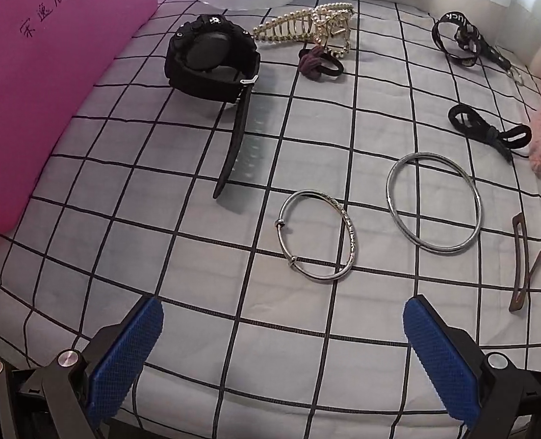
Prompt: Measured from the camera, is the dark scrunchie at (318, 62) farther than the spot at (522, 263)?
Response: Yep.

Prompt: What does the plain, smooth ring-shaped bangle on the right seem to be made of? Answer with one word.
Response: Metal

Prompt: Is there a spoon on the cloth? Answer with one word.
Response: No

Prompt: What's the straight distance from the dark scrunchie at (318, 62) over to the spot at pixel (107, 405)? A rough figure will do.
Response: 0.24 m.

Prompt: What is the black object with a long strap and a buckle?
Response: It is a wristwatch.

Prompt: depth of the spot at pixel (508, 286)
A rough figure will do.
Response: 0.15 m.

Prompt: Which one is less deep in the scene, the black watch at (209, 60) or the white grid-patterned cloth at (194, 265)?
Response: The white grid-patterned cloth.

